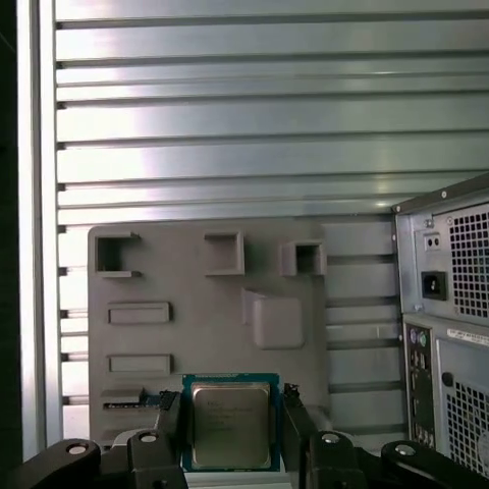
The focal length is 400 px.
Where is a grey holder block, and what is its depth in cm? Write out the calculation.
Pixel: (304, 257)
Edge pixels: (280, 258), (327, 257)
Size in the image = √((327 − 280)² + (258 − 257)²) = 47 px
Real size ≈ 4.1 cm
Depth = focal length × real size ÷ size in the image = 400 × 4.1 ÷ 47 = 34.9 cm
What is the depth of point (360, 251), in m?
0.382
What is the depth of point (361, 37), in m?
0.394
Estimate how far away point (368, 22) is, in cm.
39.5
